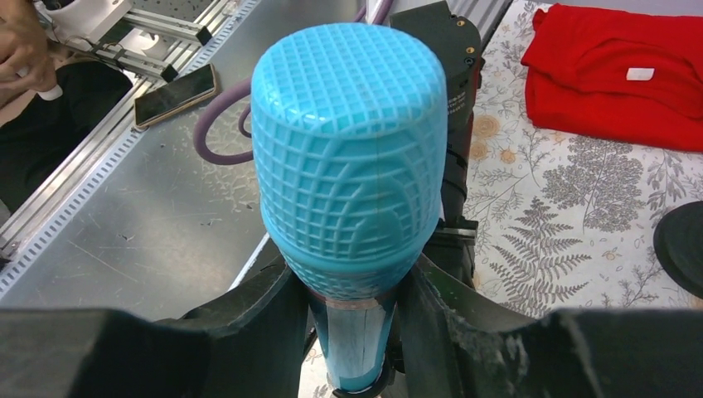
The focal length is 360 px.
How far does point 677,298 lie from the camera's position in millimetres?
352

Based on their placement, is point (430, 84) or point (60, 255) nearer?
point (430, 84)

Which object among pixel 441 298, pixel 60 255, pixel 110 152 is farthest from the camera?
pixel 110 152

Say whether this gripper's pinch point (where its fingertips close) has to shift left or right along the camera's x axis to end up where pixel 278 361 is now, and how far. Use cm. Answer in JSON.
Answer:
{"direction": "left", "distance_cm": 1.7}

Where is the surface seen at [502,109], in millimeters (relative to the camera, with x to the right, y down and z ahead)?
(204, -129, 492)

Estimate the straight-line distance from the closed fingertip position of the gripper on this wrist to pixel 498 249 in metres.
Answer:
0.313

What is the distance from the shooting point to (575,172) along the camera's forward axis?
0.431m

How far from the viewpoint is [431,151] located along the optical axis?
6.5 cm

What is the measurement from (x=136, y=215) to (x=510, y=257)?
1.773 ft

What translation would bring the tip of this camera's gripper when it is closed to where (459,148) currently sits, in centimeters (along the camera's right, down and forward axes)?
(7.3, -5.6, 9.9)

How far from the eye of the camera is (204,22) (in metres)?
0.754

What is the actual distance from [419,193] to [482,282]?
367mm

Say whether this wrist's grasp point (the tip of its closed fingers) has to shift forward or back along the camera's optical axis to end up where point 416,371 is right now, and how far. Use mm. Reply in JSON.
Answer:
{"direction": "back", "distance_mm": 57}

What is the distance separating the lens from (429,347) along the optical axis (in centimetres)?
7.5

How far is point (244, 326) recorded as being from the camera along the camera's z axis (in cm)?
6.5

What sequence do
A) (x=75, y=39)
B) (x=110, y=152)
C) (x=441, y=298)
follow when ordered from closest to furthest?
(x=441, y=298) < (x=110, y=152) < (x=75, y=39)

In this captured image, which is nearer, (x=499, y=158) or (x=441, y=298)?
(x=441, y=298)

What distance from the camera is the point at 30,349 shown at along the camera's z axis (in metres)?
0.032

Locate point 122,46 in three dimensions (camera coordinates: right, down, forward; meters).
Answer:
(-0.480, -0.323, 0.731)

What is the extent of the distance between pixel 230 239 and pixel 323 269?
45.1 cm

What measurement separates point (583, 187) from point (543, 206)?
0.052 metres

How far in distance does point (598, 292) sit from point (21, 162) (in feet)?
3.232

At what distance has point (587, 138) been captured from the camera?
446mm

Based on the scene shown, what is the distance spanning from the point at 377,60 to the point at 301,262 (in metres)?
0.046

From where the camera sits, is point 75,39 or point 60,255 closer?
point 60,255

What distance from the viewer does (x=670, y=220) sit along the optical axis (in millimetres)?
374

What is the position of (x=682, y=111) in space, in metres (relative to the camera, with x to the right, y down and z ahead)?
(0.384, -0.108, 0.416)
